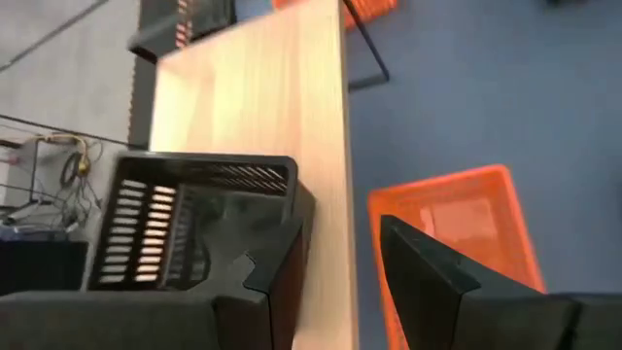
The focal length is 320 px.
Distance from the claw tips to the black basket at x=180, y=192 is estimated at 19.1 centimetres.
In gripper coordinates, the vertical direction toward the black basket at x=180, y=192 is down.
